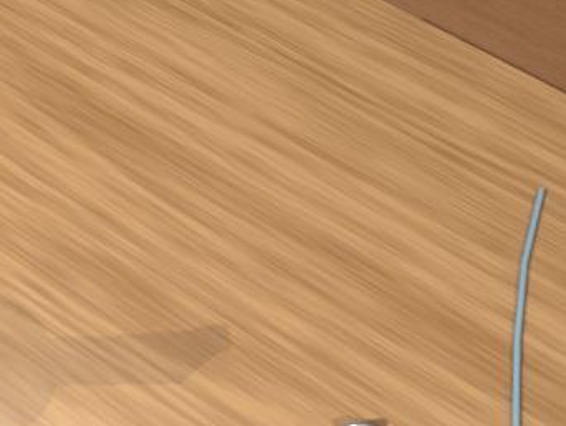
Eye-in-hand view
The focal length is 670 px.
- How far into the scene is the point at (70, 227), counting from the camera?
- 0.47 metres
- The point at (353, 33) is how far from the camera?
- 0.52 metres
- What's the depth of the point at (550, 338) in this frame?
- 0.42 metres
